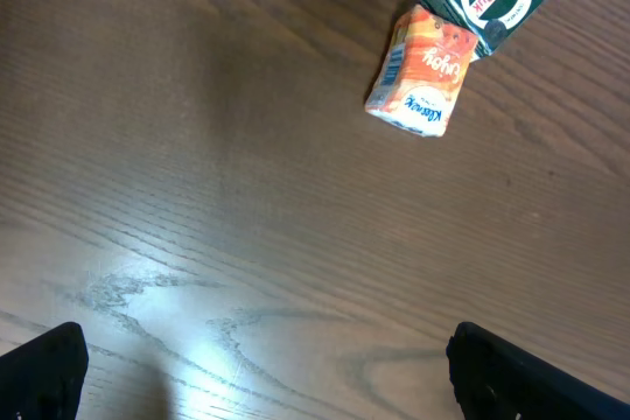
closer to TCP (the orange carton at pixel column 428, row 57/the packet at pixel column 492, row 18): The orange carton.
